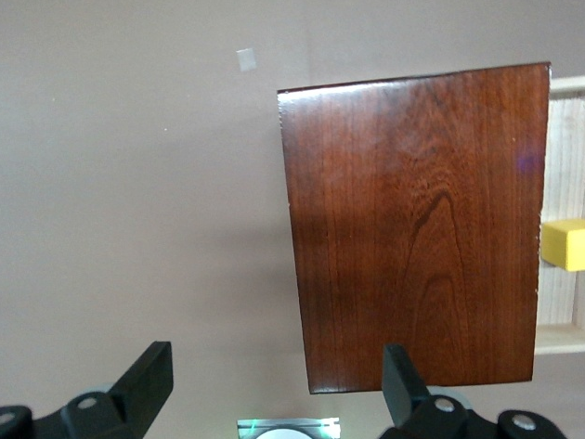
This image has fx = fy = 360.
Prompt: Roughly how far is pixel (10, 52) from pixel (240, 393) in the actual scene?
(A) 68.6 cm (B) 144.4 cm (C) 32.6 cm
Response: (A)

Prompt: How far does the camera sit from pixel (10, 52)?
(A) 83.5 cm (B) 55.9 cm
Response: (B)

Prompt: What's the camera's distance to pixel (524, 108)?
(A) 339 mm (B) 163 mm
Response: (A)

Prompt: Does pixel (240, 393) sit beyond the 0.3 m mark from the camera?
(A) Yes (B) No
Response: (A)

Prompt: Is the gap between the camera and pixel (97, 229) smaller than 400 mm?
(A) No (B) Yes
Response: (A)

